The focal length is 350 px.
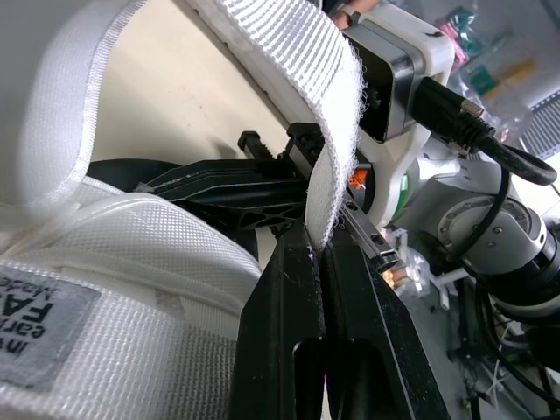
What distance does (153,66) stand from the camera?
0.232 m

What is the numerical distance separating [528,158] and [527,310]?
0.182 metres

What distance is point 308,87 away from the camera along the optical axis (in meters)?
0.063

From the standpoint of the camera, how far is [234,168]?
0.153m

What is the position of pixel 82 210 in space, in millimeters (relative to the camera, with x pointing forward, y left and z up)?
(94, 55, 0)

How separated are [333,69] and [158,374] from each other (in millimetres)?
68

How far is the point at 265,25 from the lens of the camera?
6.0 centimetres

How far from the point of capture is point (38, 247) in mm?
85

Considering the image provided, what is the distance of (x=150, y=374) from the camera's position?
6.4 cm

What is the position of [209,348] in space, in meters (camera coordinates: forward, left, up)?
(0.077, 0.016, -0.031)

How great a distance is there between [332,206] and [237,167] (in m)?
0.088

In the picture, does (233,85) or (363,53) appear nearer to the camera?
(363,53)

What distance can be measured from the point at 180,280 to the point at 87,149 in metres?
0.043

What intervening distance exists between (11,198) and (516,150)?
0.506 ft

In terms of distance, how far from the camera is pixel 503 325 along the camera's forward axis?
274 millimetres

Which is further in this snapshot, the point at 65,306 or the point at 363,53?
the point at 363,53

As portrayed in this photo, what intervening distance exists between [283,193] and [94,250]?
8.4 centimetres

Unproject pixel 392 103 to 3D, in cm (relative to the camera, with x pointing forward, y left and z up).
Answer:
(13.4, -4.3, 4.2)

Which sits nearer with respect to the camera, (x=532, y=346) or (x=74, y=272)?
(x=74, y=272)

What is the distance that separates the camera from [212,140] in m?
0.231

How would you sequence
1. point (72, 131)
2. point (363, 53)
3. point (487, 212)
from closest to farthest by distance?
point (72, 131), point (363, 53), point (487, 212)

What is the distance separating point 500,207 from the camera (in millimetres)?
210

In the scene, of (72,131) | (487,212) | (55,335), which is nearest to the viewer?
(55,335)
